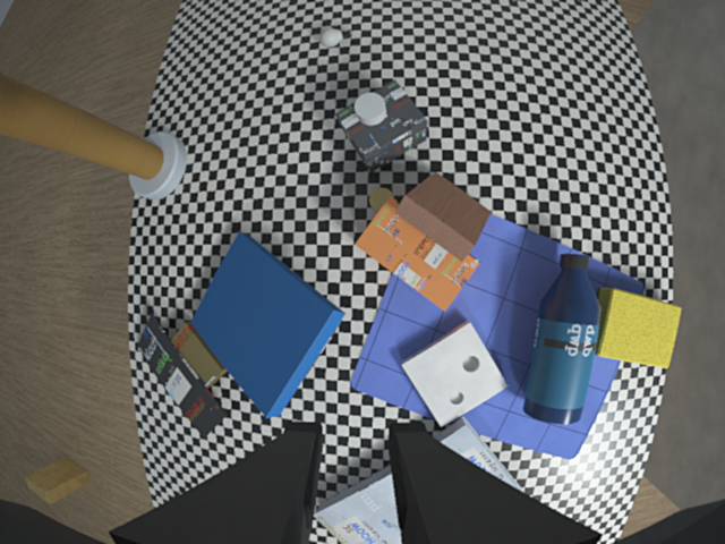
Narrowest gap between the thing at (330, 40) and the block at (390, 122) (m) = 0.106 m
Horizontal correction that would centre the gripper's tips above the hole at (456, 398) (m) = 0.098 m
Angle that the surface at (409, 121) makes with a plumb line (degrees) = 89 degrees
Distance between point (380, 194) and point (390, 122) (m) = 0.077 m
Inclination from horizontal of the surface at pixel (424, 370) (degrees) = 0 degrees
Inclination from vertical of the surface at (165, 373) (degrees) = 73 degrees
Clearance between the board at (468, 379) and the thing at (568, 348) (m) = 0.019 m
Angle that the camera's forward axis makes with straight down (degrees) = 8 degrees
